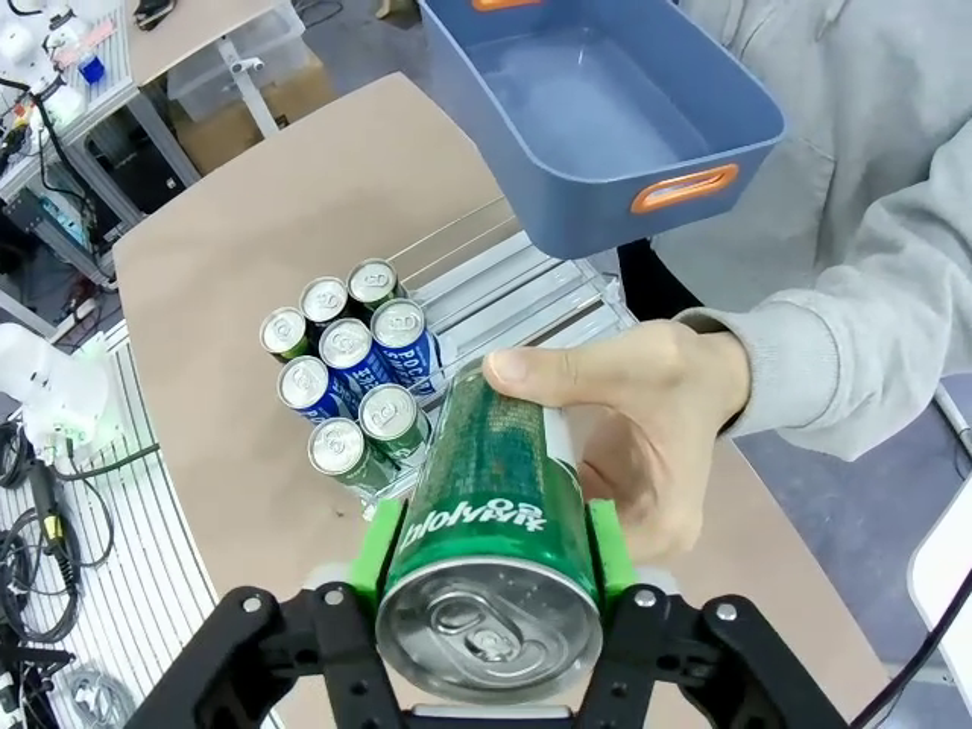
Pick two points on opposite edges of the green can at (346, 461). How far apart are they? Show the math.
Real span ≈ 4.3 cm
Endpoints: (332, 476), (367, 441)
Span in the image = √((367 − 332)² + (476 − 441)²) = 49 px
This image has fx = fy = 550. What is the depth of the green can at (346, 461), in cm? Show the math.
Distance from the camera = focal length × real span / span in the image = 550 × 4.3 / 49 = 48.3 cm
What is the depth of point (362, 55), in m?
2.237
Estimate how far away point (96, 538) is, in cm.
72.6
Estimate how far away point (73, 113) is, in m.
1.169
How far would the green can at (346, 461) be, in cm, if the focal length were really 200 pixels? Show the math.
Distance from the camera = focal length × real span / span in the image = 200 × 4.3 / 49 = 17.6 cm
